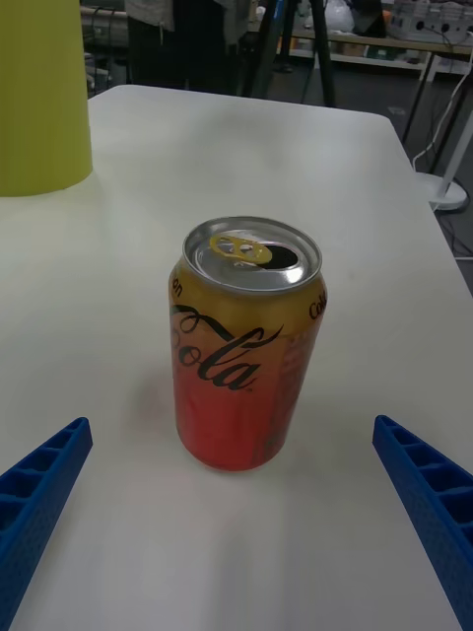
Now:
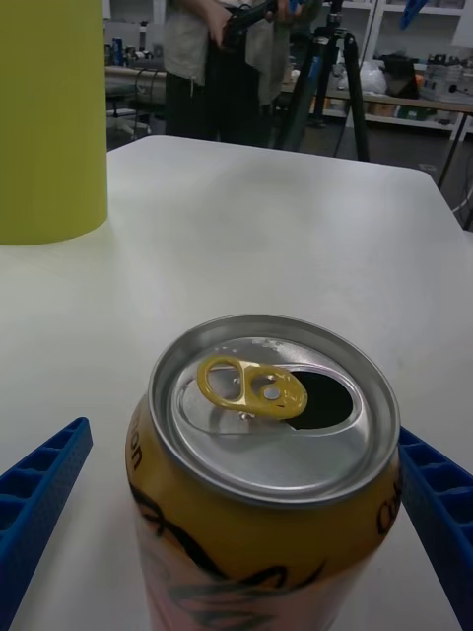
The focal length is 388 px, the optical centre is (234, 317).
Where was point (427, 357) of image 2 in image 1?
[374, 273]
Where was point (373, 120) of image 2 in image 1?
[343, 61]
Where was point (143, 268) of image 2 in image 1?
[134, 212]
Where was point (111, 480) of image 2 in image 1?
[137, 364]
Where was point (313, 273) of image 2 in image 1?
[283, 211]
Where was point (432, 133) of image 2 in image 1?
[401, 74]
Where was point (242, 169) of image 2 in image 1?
[214, 117]
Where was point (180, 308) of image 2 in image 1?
[171, 243]
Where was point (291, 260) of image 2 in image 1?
[263, 201]
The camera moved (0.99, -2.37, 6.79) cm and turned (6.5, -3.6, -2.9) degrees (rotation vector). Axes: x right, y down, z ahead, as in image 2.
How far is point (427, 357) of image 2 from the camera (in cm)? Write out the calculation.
In image 1: (374, 273)
Lens distortion: small
With the camera's turn undone = (374, 273) rotated by (-6.5, 3.6, 2.9) degrees = (402, 325)
Parallax in y = 325 - 357 = -32 px
Pixels from centre = 325 - 317 = 8 px
Depth = (focal length * move down - pixels from centre * move ahead) / parallax = (388 * (-2.37) - 8 * 6.79) / (-32) = (-919.56 - 54.32) / (-32) = -973.88 / (-32) = 30.4 cm
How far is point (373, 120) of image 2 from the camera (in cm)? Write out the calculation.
In image 1: (343, 61)
Lens distortion: small
With the camera's turn undone = (343, 61) rotated by (-6.5, 3.6, 2.9) degrees = (373, 122)
Parallax in y = 122 - 120 = 2 px, too small to triangulate
Estimated depth ≈ 490.7 cm
